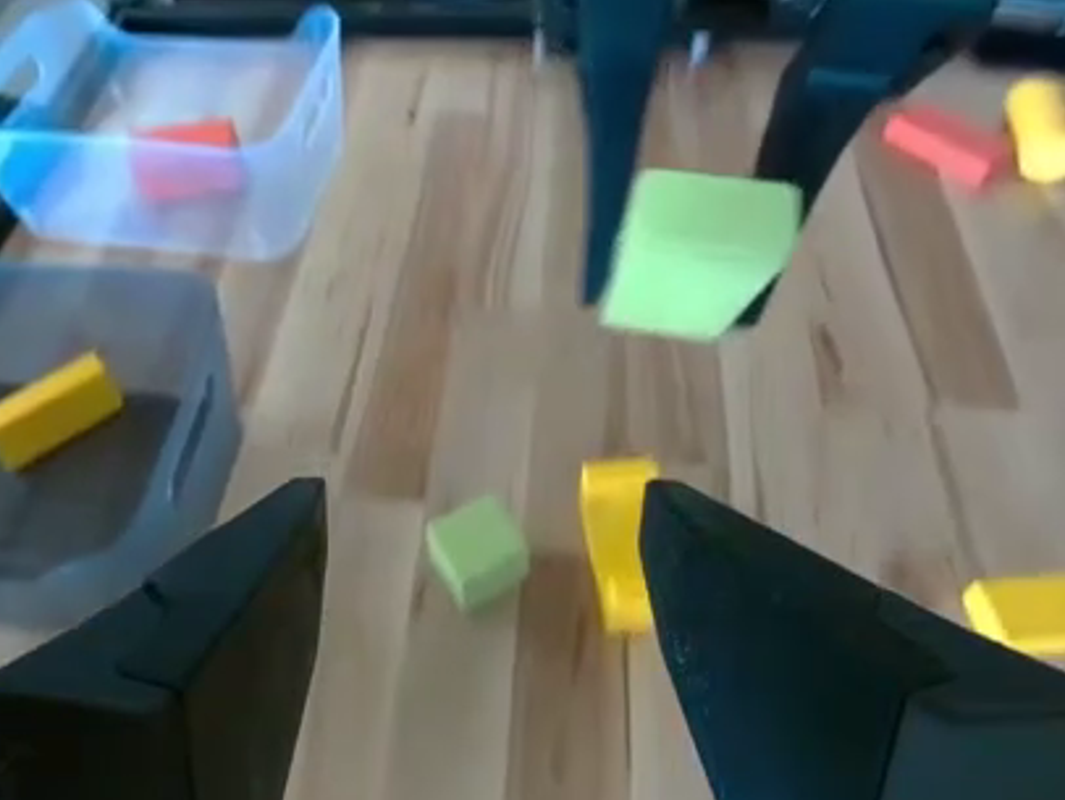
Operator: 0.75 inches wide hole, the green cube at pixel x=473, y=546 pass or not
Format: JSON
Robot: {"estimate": false}
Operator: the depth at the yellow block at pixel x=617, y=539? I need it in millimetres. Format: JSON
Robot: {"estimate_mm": 348}
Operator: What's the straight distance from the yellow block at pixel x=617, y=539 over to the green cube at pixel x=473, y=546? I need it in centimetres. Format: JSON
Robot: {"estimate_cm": 6.2}
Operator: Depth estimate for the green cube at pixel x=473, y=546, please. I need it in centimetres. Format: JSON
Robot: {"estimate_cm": 33.2}
